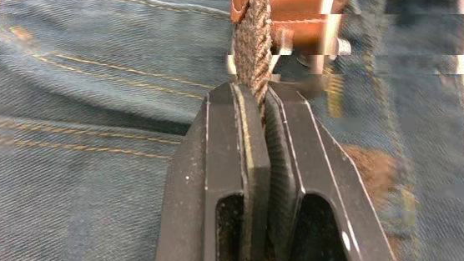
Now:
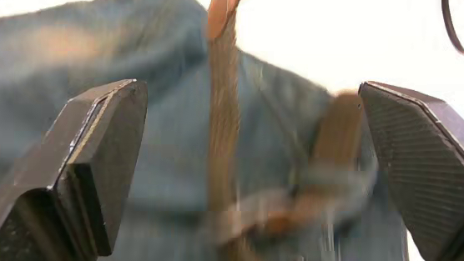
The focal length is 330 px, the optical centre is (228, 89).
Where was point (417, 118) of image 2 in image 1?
on the gripper
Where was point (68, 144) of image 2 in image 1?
on the gripper
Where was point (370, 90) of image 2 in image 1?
on the gripper
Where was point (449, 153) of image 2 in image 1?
on the gripper
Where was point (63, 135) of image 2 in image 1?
on the gripper
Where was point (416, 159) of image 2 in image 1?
on the gripper
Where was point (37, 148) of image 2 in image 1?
on the gripper
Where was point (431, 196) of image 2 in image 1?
on the gripper
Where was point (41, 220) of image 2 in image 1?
on the gripper
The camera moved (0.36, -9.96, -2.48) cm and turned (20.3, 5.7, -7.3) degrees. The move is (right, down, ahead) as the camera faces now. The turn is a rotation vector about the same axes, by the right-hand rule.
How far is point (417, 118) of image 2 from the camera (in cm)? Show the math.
Match in image 1: it moves with the camera, so can't triangulate
Depth ~ 7.3 cm
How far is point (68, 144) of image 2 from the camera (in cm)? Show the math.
Match in image 1: it moves with the camera, so can't triangulate
Depth ~ 6.3 cm
